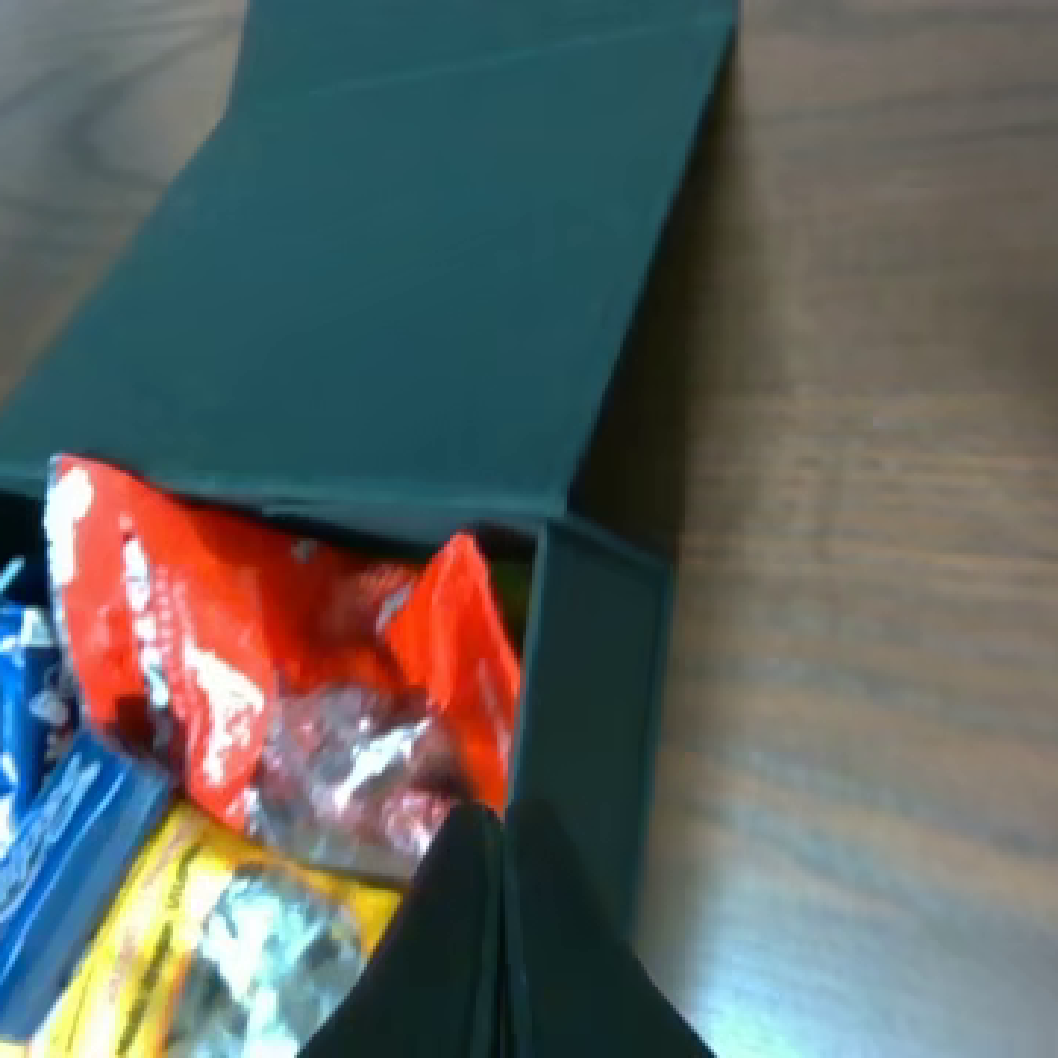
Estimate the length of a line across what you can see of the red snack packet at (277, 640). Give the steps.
Physical span ≈ 7.7 cm
Opposite edges: (240, 829), (298, 538)
Apparent span = √((298 − 240)² + (829 − 538)²) = 297 px
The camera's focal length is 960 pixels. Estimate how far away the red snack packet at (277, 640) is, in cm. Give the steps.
Distance = focal length × physical span ÷ apparent span = 960 × 7.7 ÷ 297 = 24.9 cm
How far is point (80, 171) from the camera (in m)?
0.42
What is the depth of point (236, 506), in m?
0.24
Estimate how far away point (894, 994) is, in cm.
22.1
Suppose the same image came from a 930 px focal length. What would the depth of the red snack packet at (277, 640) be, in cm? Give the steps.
Distance = focal length × physical span ÷ apparent span = 930 × 7.7 ÷ 297 = 24.1 cm
